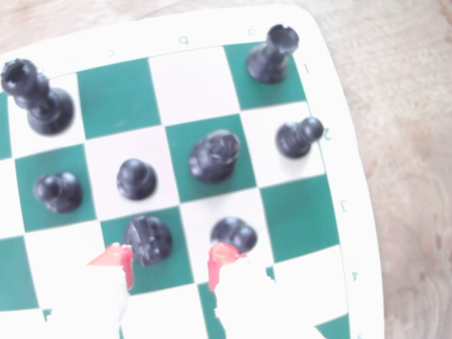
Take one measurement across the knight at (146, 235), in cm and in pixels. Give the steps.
True size ≈ 2.0 cm
Edge pixels: (136, 216), (160, 262)
Size in the image = √((160 − 136)² + (262 − 216)²) = 52 px
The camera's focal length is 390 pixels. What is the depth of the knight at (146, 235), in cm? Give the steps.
Depth = focal length × true size / size in the image = 390 × 2.0 / 52 = 15.0 cm
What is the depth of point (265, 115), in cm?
18.5
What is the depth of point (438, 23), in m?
0.204
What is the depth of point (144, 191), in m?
0.172
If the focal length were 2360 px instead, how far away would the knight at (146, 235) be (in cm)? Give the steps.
Depth = focal length × true size / size in the image = 2360 × 2.0 / 52 = 90.8 cm
